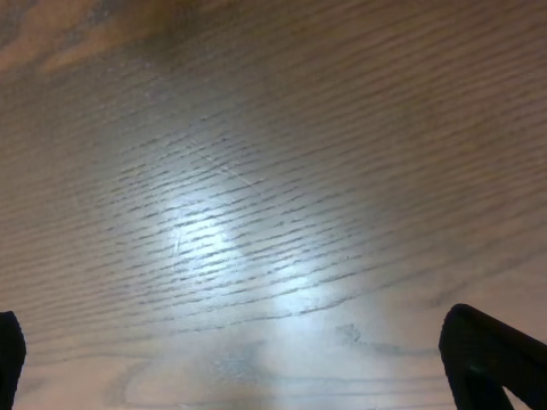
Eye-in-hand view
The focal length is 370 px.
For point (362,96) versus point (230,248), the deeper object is point (230,248).
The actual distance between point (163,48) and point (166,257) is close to 108 mm.
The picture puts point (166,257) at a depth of 201 mm.
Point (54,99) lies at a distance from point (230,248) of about 112 mm.
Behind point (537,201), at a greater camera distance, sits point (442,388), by 63 mm.
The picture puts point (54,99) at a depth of 160 mm.
